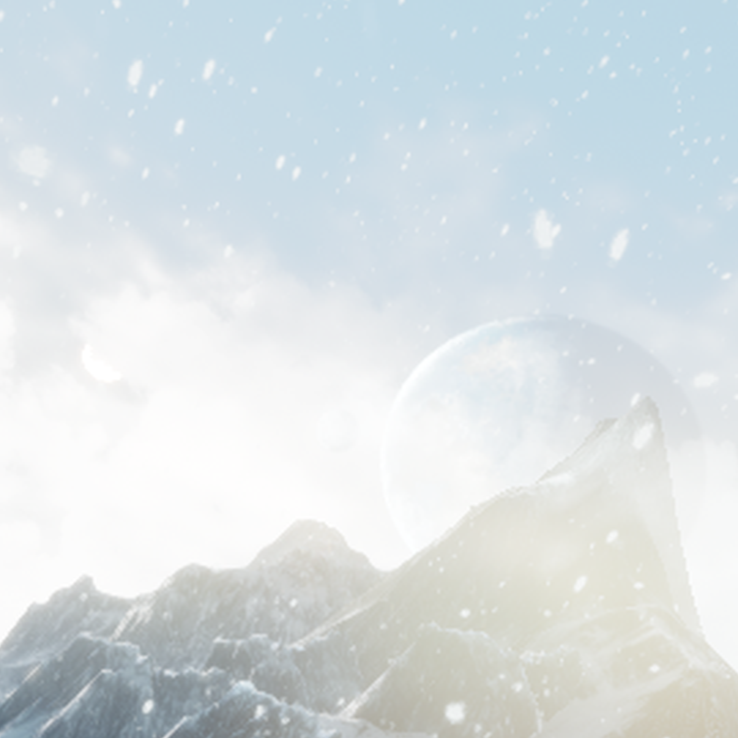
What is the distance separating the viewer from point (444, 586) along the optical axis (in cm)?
4709

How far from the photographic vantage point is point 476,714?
1083 inches

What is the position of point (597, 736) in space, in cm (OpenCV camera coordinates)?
(761, 1240, 2674)

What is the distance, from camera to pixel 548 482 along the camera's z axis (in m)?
56.4

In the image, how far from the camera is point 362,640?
148ft

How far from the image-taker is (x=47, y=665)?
35.8 metres

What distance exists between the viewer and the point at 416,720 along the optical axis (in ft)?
91.9

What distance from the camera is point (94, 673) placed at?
35092 mm

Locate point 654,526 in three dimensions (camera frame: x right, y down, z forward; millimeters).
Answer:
(18072, 10411, 52705)

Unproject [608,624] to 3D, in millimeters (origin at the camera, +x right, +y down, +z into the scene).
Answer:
(10733, 11721, 36766)

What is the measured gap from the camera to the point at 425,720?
28.0m

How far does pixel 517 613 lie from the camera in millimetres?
43808
